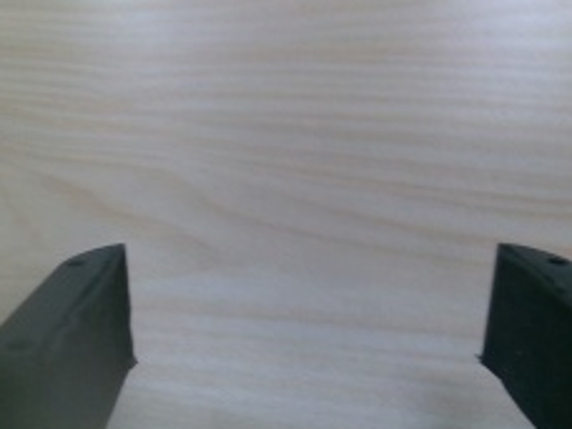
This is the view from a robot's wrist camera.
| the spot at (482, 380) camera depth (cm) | 12.9 |
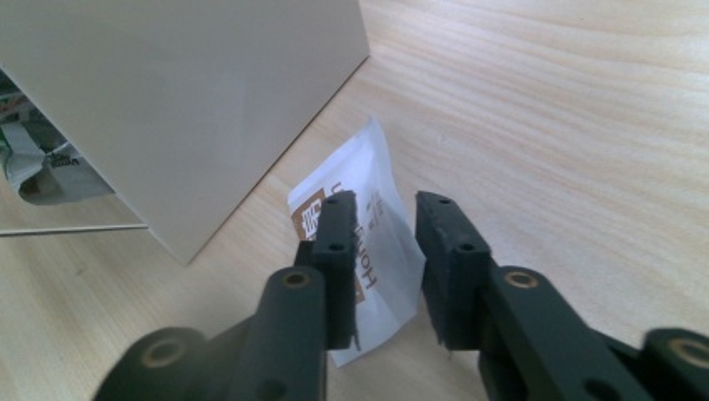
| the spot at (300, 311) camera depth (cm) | 6.2 |
